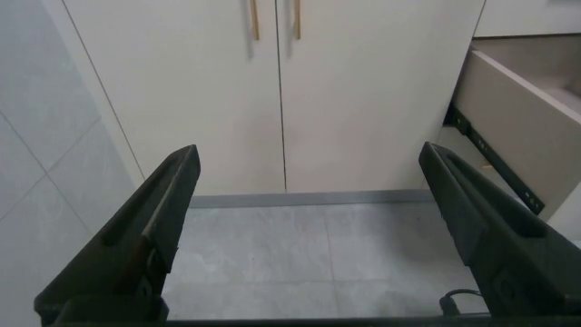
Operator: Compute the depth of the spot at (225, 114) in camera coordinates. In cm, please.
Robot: 73.9
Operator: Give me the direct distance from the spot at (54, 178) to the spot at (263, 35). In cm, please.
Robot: 50.8
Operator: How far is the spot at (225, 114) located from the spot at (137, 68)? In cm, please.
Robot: 21.8
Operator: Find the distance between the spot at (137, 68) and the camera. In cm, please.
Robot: 65.1
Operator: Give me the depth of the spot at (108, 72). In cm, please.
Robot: 65.4
